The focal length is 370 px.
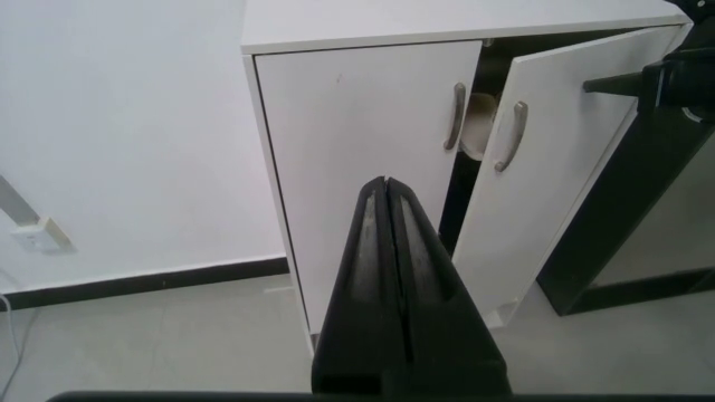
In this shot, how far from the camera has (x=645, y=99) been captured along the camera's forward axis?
0.35 meters

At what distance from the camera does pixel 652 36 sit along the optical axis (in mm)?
417

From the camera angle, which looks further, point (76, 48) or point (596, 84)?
point (76, 48)

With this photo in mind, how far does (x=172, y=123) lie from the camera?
680mm

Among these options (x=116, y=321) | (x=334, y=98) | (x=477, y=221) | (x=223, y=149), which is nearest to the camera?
(x=334, y=98)

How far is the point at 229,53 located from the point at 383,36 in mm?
356

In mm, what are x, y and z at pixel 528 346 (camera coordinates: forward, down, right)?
(906, 357, 428)

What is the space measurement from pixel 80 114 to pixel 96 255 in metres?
0.38

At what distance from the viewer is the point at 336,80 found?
384 millimetres

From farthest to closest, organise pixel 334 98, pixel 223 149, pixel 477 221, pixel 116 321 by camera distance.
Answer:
pixel 116 321 > pixel 223 149 > pixel 477 221 > pixel 334 98

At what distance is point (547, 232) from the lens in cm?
65.2

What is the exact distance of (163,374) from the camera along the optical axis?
84.5 centimetres

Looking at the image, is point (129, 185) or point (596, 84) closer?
point (596, 84)

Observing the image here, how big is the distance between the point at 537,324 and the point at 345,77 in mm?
858

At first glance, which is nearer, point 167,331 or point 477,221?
point 477,221

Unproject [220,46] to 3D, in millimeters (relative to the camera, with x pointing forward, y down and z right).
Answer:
(604, -255, -221)

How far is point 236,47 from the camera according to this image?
60.6 centimetres

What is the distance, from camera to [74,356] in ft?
2.86

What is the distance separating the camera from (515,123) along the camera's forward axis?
426 millimetres

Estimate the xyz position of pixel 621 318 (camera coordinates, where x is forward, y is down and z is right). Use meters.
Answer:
(0.955, 0.305, 0.694)

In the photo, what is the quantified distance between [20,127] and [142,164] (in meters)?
0.19

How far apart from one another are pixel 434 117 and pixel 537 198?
0.772ft

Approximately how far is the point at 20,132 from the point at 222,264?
48.6cm
